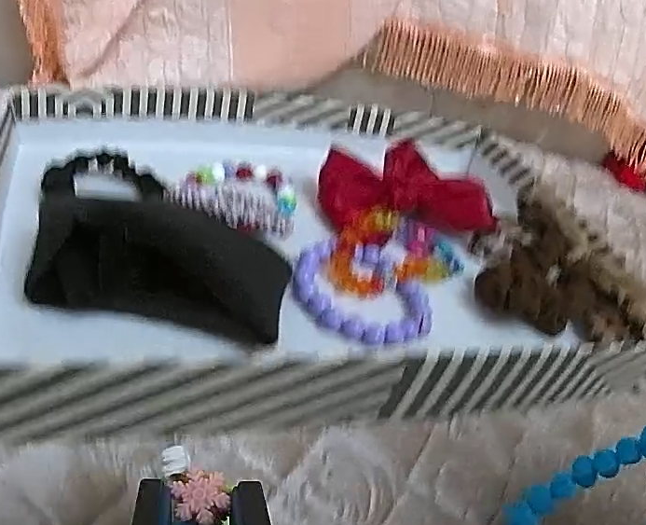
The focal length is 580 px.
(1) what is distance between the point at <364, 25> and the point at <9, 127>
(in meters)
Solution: 0.300
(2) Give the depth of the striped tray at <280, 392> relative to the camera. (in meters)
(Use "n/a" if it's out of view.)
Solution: 0.174
